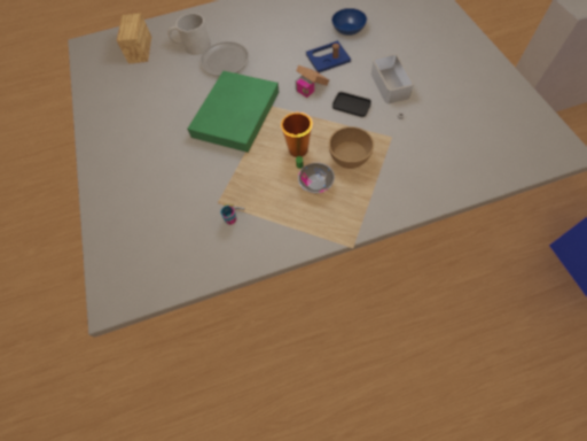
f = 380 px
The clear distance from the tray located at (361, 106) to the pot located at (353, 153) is 0.08m.
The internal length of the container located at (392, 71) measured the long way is 0.12m.
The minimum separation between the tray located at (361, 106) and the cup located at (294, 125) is 0.14m.
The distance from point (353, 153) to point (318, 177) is 0.12m.
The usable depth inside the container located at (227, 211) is 0.04m.
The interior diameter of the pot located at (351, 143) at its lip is 0.11m.
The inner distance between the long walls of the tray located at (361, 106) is 0.06m.
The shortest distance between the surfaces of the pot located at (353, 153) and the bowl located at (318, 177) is 0.02m.
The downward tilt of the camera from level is 62 deg.
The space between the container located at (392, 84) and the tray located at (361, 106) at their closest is 0.04m.
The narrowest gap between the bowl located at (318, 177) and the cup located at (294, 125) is 0.04m.
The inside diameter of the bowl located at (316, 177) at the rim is 0.09m.
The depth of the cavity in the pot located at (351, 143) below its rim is 0.04m.
